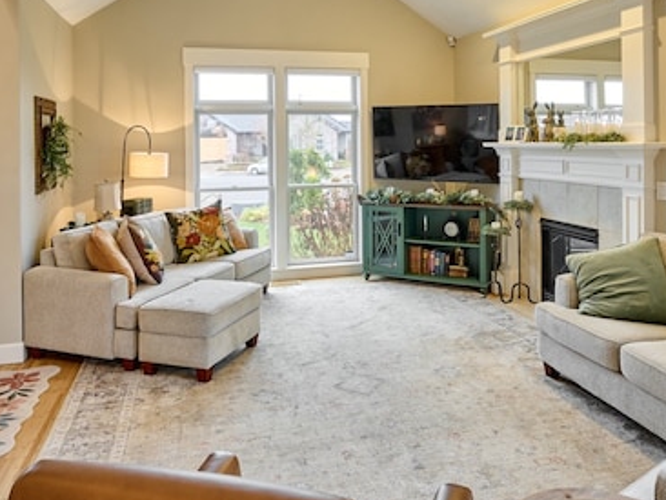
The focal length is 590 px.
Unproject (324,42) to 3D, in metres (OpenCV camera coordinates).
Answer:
(-0.10, -2.23, 6.26)

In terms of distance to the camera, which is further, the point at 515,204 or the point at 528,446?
the point at 515,204

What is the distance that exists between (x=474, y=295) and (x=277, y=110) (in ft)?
8.91

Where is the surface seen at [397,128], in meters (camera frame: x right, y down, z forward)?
(0.67, -1.31, 6.38)

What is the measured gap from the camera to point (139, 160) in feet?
16.9

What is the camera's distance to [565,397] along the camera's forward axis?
351cm

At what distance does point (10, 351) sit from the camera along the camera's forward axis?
3758 millimetres

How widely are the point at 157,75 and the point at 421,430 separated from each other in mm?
4270

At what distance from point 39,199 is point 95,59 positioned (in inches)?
74.5

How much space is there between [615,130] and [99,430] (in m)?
3.92

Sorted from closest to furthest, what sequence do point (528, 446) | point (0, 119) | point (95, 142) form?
1. point (528, 446)
2. point (0, 119)
3. point (95, 142)

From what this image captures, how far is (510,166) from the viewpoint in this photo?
5.74m

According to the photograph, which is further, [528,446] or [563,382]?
[563,382]

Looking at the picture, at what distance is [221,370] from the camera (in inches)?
149

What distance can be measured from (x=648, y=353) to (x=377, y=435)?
131 cm

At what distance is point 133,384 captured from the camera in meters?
3.54

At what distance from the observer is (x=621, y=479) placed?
8.80 feet

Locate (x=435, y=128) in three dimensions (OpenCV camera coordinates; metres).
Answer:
(1.05, -1.28, 6.25)

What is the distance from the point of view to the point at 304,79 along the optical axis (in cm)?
627

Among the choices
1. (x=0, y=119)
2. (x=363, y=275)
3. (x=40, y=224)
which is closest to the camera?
(x=0, y=119)

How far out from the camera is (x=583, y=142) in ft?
15.2

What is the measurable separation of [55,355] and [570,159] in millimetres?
4193

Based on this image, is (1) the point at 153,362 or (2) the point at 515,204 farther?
(2) the point at 515,204
